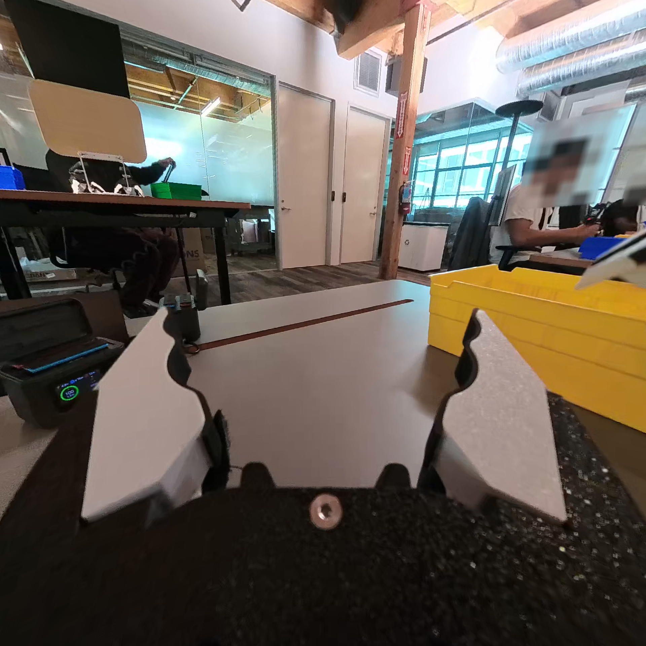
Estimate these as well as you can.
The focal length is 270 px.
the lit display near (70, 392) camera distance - 0.23 m
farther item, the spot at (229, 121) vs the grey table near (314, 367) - the spot at (229, 121)
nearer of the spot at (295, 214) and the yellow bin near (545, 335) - the yellow bin near (545, 335)
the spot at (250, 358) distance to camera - 0.35 m
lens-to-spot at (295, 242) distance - 4.34 m
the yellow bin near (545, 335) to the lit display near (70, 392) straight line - 0.45 m
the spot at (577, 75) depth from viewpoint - 3.72 m
